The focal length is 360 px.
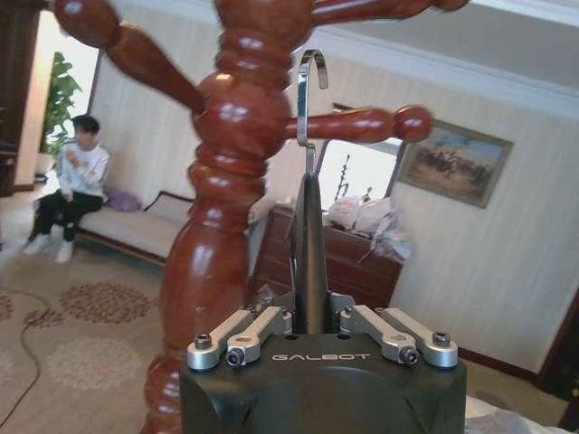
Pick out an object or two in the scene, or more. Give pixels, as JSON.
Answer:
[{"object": "metal hook", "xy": [303, 98]}]

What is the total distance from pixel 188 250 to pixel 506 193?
3.445 meters

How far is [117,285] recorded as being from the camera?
2.760m

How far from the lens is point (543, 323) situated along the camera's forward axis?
10.545 feet

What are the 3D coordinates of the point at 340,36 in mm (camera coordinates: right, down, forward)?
(441, -1645, 3154)

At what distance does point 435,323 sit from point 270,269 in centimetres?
166.6

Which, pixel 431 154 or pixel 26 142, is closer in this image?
pixel 431 154

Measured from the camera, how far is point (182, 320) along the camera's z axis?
0.338 meters

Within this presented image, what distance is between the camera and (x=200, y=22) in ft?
10.888

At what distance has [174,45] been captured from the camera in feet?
11.112

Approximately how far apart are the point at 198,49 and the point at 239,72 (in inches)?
138.32

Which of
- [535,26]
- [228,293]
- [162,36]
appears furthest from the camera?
[162,36]

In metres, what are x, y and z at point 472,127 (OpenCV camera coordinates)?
(1.587, -0.819, 3.099)

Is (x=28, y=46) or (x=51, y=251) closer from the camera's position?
(x=51, y=251)

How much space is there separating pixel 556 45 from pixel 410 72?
1.067 meters

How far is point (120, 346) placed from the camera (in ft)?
6.824

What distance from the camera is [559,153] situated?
3023mm

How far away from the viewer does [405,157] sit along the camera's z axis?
126.19 inches
